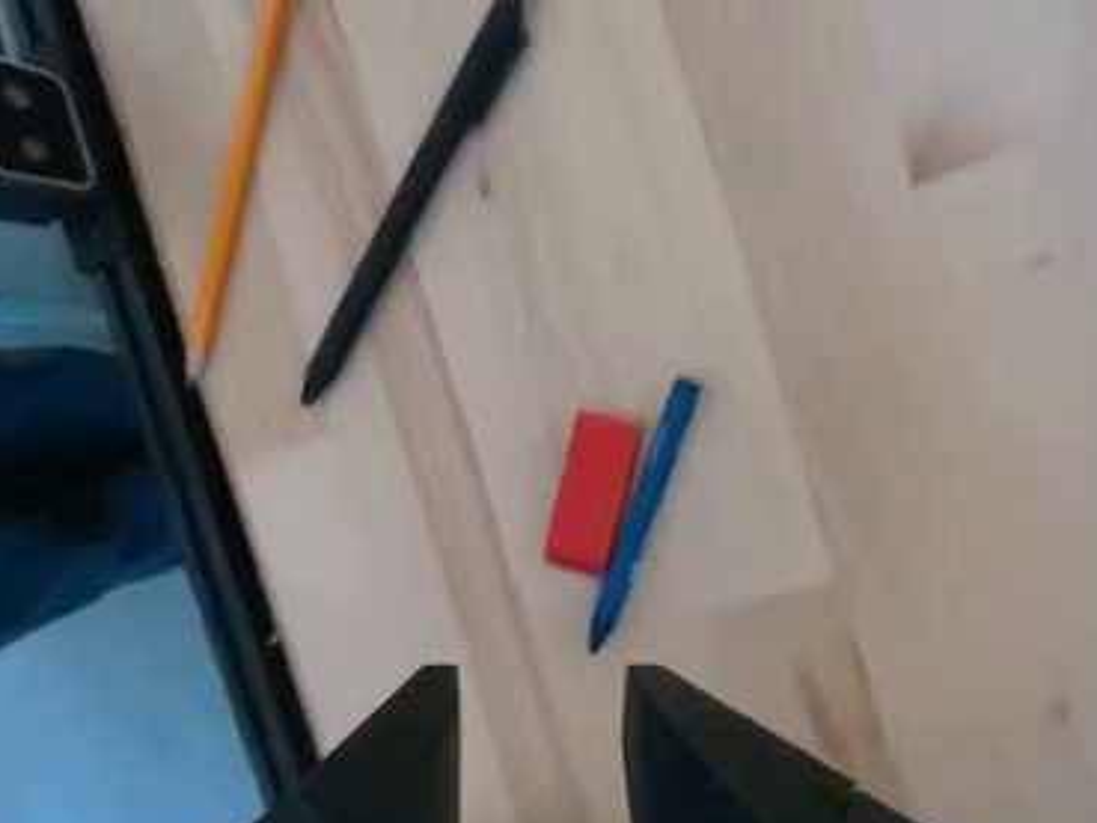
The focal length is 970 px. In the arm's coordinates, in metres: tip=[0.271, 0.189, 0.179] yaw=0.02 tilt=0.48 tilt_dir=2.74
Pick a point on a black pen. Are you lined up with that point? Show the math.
Black pen: pixel (497, 46)
Spot straight below the gripper: (785, 499)
Offset right in the image ≈ -0.084 m
Offset up in the image ≈ 0.129 m
Image right, in the arm's axes = (cos(yaw), sin(yaw)) = (cos(0.02), sin(0.02)) = (1.000, 0.020)
Image up, in the arm's axes = (-sin(yaw), cos(yaw)) = (-0.020, 1.000)
Move = offset right × image right + offset up × image up = -0.084 × (1.000, 0.020) + 0.129 × (-0.020, 1.000) = (-0.087, 0.127) m
New position = tip + move = (0.271, 0.189) + (-0.087, 0.127) = (0.184, 0.316) m
Length of the move = √((-0.087)² + 0.127²) = 0.154 m
Lined up (within 0.02 m)? 0.154 ≥ 0.02, so no
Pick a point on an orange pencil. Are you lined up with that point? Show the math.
Orange pencil: pixel (251, 114)
Spot straight below the gripper: (785, 499)
Offset right in the image ≈ -0.173 m
Offset up in the image ≈ 0.118 m
Image right, in the arm's axes = (cos(yaw), sin(yaw)) = (cos(0.02), sin(0.02)) = (1.000, 0.020)
Image up, in the arm's axes = (-sin(yaw), cos(yaw)) = (-0.020, 1.000)
Move = offset right × image right + offset up × image up = -0.173 × (1.000, 0.020) + 0.118 × (-0.020, 1.000) = (-0.175, 0.115) m
New position = tip + move = (0.271, 0.189) + (-0.175, 0.115) = (0.096, 0.304) m
Length of the move = √((-0.175)² + 0.115²) = 0.209 m
Lined up (within 0.02 m)? 0.209 ≥ 0.02, so no
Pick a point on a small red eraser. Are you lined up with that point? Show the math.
Small red eraser: pixel (602, 456)
Spot straight below the gripper: (785, 499)
Offset right in the image ≈ -0.052 m
Offset up in the image ≈ 0.010 m
Image right, in the arm's axes = (cos(yaw), sin(yaw)) = (cos(0.02), sin(0.02)) = (1.000, 0.020)
Image up, in the arm's axes = (-sin(yaw), cos(yaw)) = (-0.020, 1.000)
Move = offset right × image right + offset up × image up = -0.052 × (1.000, 0.020) + 0.010 × (-0.020, 1.000) = (-0.052, 0.009) m
New position = tip + move = (0.271, 0.189) + (-0.052, 0.009) = (0.219, 0.198) m
Length of the move = √((-0.052)² + 0.009²) = 0.053 m
Lined up (within 0.02 m)? 0.053 ≥ 0.02, so no
